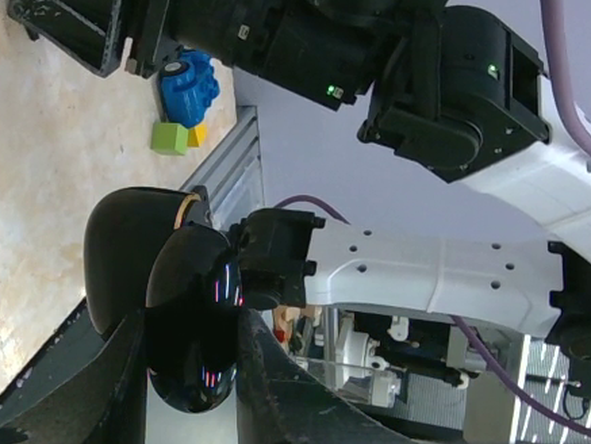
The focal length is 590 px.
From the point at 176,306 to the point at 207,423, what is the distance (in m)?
0.648

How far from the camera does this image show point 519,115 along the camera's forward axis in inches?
12.53

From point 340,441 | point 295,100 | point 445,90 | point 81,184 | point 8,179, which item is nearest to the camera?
point 340,441

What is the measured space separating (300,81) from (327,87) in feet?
0.048

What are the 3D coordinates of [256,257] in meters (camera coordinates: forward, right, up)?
(0.506, -0.035, -0.031)

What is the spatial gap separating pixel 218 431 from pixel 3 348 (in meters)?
0.467

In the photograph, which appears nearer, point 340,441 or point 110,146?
point 340,441

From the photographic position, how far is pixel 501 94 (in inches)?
12.39

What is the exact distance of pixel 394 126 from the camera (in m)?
0.314

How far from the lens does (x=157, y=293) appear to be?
0.419 ft

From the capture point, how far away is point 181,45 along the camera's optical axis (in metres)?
0.335

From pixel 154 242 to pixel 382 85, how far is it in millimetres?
206

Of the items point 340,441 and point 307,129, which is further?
point 307,129

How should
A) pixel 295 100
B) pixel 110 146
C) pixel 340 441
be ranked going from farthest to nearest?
pixel 295 100, pixel 110 146, pixel 340 441

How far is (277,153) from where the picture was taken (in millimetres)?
856

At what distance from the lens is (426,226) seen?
2.823 ft

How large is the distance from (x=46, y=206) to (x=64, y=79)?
91 mm

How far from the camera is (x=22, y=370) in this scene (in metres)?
0.372

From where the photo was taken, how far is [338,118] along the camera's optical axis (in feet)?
2.639

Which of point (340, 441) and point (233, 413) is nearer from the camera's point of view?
point (340, 441)

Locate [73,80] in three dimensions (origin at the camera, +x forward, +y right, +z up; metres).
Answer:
(0.409, -0.161, 0.103)

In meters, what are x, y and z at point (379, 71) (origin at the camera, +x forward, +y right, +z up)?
(0.322, 0.042, 0.079)
